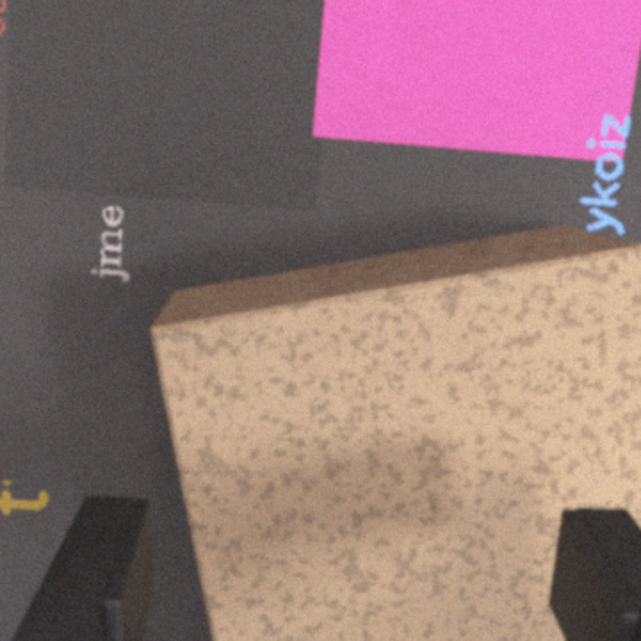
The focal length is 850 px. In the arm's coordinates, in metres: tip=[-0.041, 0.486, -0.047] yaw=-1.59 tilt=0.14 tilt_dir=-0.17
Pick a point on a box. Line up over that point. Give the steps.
Box: at (412, 435)
Spot straight below the gripper: (338, 485)
Error right in the image ≈ 0.011 m
Error up in the image ≈ 0.008 m
Image right, in the arm's axes = (cos(yaw), sin(yaw)) = (cos(-1.59), sin(-1.59)) = (-0.019, -1.000)
Image up, in the arm's axes = (-sin(yaw), cos(yaw)) = (1.000, -0.019)
Move = error right * image right + error up * image up = 0.011 * (-0.019, -1.000) + 0.008 * (1.000, -0.019) = (0.008, -0.011) m
Target = tip + move = (-0.041, 0.486) + (0.008, -0.011) = (-0.033, 0.475) m
Distance to move = sqrt(0.008^2 + (-0.011)^2) = 0.014 m
Lined up before moving (within 0.02 m)? 0.014 < 0.02, so yes
